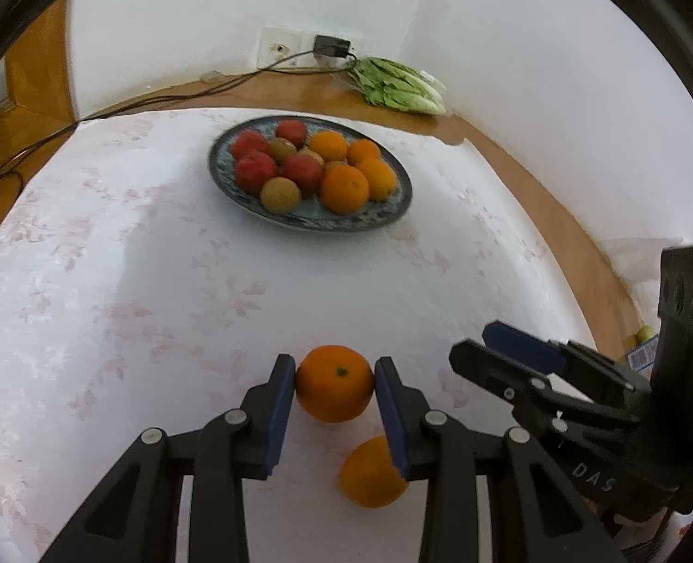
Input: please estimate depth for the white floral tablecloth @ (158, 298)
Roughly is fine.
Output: about 14 centimeters
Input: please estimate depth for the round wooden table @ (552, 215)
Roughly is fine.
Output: about 43 centimeters
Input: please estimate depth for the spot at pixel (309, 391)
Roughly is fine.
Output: about 11 centimeters
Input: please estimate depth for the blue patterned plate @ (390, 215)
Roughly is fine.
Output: about 21 centimeters
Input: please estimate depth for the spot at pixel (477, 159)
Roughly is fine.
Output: about 38 centimeters
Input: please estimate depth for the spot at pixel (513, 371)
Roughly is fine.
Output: about 11 centimeters
